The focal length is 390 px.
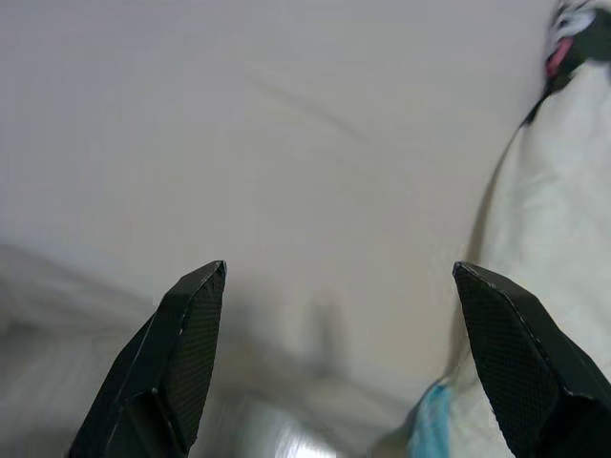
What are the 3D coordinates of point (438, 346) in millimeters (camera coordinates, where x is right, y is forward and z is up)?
(97, 285, -90)

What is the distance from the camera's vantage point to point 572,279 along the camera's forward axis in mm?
262

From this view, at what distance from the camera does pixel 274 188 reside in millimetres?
343

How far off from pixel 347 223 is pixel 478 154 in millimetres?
148

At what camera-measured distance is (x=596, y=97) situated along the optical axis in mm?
369

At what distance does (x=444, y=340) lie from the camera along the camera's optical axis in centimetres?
28.7

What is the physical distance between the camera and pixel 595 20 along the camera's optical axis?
1.364 feet

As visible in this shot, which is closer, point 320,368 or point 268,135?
point 320,368

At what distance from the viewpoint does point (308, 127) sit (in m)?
0.375

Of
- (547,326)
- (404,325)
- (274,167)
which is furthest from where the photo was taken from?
(274,167)

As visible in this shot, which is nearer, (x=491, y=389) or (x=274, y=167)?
(x=491, y=389)

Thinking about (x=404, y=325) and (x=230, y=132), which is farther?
(x=230, y=132)

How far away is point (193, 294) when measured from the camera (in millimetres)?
88

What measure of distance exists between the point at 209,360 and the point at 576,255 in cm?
27.9

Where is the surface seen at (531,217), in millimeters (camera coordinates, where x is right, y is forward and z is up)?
(166, 284, 6)

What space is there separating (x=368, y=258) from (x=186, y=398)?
25.0 centimetres

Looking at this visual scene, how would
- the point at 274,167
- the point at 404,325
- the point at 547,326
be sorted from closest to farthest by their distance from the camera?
the point at 547,326
the point at 404,325
the point at 274,167

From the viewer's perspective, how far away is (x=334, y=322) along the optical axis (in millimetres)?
295

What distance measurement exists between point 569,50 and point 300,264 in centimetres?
35.6

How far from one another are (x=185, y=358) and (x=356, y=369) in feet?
0.740

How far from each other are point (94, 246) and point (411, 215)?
0.269m

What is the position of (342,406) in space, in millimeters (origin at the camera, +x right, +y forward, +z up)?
(27, 288, -136)

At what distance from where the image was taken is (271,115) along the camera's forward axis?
380 millimetres
